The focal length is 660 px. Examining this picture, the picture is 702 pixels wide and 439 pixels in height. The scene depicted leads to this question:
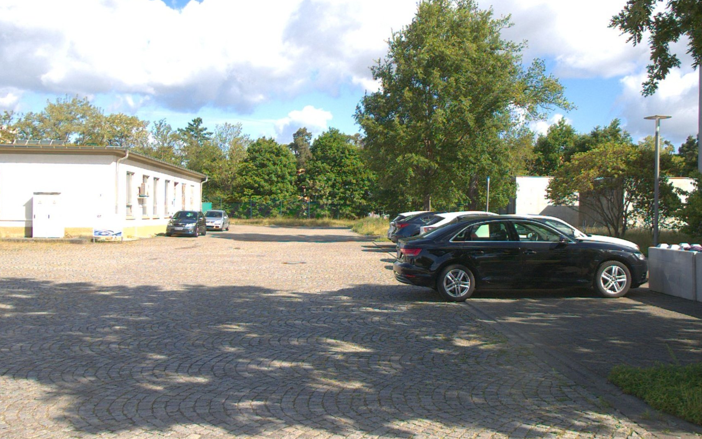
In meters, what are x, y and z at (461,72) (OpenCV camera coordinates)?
(5.12, -6.53, 30.80)

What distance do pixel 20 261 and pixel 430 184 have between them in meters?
19.0

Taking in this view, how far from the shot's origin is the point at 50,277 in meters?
17.7

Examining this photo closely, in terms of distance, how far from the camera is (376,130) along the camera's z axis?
31.1 m

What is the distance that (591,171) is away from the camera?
2626 cm

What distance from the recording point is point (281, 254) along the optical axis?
25.5 metres

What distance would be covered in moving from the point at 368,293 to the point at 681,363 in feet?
23.5

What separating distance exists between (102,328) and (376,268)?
10.2 meters

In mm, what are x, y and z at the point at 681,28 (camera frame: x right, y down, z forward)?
(3609, -1982, 7265)

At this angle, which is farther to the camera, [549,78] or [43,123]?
[43,123]

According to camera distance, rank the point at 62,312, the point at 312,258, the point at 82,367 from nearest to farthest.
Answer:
the point at 82,367 < the point at 62,312 < the point at 312,258

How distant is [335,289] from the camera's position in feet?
46.6

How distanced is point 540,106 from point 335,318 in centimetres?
4486

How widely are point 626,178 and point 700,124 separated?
369 inches

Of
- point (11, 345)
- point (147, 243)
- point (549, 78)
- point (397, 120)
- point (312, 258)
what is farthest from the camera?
point (549, 78)

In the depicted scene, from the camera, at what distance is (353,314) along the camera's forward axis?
35.0 ft

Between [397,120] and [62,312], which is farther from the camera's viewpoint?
[397,120]

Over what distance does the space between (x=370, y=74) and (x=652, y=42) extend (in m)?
26.5

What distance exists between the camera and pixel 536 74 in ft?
167

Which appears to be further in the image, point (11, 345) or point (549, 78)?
point (549, 78)

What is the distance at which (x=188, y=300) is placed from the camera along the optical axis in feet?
43.1

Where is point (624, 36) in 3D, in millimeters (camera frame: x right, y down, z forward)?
(2971, -1889, 7213)

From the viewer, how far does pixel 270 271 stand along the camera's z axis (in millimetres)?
18811
